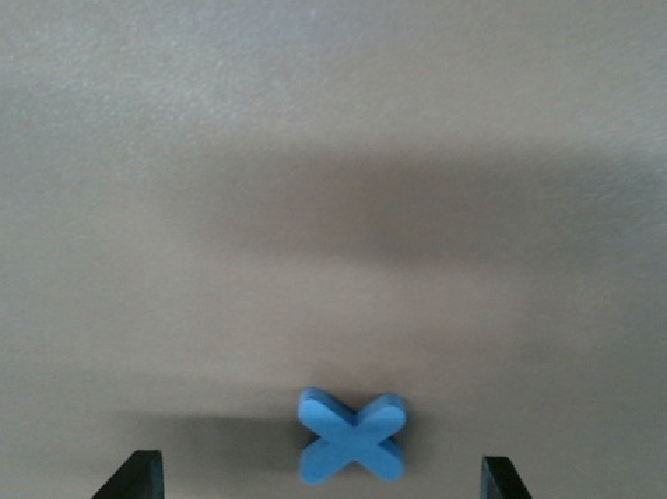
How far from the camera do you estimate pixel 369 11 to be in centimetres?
14.4

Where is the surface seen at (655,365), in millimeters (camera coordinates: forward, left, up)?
(158, -98, -35)

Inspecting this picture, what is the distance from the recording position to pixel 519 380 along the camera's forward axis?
161mm

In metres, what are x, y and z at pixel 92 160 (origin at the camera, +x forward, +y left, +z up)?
(0.154, 0.067, 0.025)

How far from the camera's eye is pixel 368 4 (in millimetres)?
143

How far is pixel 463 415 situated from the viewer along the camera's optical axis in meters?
0.164

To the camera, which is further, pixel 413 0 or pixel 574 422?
pixel 574 422

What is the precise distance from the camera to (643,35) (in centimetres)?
14.1

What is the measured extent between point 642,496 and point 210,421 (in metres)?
0.142

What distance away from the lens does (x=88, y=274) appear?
0.161 metres

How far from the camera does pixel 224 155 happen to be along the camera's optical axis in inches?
6.00

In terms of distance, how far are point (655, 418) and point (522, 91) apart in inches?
4.28

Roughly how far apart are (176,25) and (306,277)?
2.98 inches

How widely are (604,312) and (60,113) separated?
0.164m

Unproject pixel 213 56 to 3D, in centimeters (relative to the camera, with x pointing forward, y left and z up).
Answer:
(14.8, 3.2, 5.1)

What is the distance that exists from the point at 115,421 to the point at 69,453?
20 millimetres

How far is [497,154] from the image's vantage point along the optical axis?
0.488 feet

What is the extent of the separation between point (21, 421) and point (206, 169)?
101 millimetres

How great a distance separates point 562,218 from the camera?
0.496 ft
